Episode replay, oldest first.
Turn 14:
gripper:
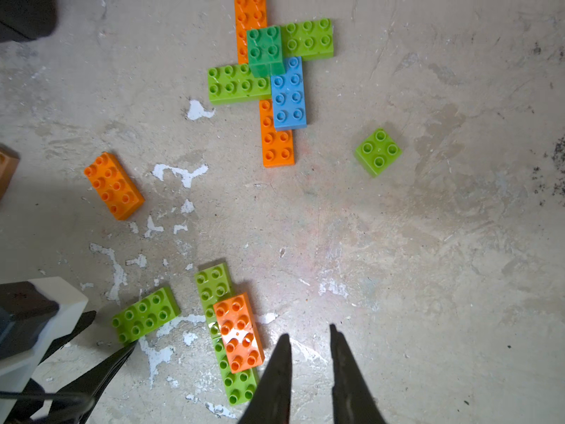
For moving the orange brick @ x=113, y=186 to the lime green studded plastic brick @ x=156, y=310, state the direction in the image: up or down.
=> down
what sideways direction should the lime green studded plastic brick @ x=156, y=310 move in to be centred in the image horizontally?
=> right
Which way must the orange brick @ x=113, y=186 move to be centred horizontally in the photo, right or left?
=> right
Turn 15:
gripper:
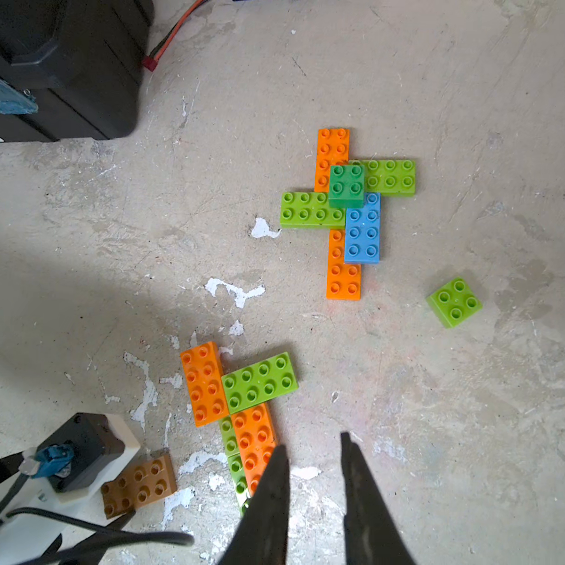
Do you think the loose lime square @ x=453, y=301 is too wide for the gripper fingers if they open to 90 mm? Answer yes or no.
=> No
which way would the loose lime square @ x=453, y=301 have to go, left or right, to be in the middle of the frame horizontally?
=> left
